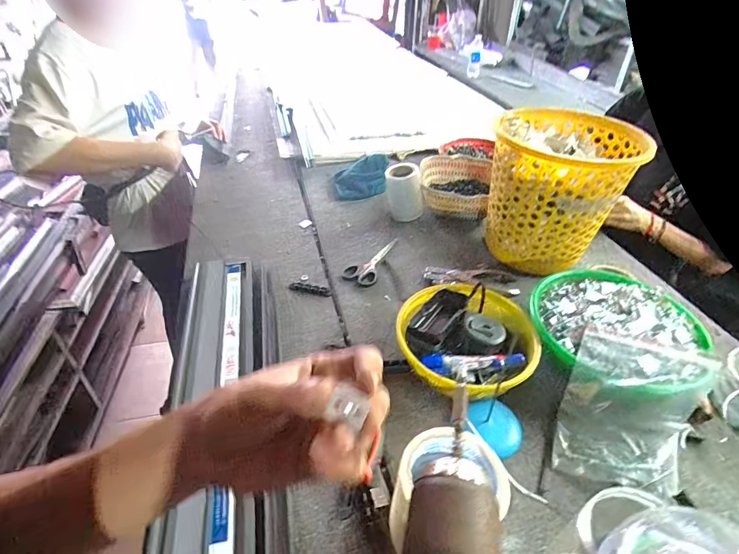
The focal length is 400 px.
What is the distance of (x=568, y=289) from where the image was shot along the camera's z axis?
63.7 centimetres

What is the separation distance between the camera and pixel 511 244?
2.496 ft

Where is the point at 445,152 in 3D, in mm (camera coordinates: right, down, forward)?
(210, -343, 1114)

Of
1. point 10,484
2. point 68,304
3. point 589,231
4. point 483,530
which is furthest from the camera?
point 68,304

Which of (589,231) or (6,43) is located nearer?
(589,231)

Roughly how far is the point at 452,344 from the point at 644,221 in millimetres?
598

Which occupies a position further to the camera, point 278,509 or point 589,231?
point 589,231

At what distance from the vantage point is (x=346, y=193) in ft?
3.290

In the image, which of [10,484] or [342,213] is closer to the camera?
[10,484]

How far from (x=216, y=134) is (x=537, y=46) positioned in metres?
2.093

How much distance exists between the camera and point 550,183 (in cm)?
63.4

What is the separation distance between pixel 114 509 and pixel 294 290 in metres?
0.486

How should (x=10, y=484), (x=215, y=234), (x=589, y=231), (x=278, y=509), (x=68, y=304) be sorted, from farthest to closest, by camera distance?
1. (x=68, y=304)
2. (x=215, y=234)
3. (x=589, y=231)
4. (x=278, y=509)
5. (x=10, y=484)

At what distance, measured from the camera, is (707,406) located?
536 millimetres

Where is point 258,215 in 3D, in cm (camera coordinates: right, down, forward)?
(-25.8, -14.4, 94.2)

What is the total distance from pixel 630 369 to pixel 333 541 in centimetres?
40.8

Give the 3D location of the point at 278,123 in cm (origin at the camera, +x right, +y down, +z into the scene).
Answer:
(-35.2, -59.4, 156.1)

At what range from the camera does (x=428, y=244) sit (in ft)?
2.786

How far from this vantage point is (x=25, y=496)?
275 millimetres

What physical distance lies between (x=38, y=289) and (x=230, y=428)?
4.519 feet

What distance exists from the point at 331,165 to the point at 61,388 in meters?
1.148

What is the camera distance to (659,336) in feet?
1.736

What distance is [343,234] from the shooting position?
885 millimetres
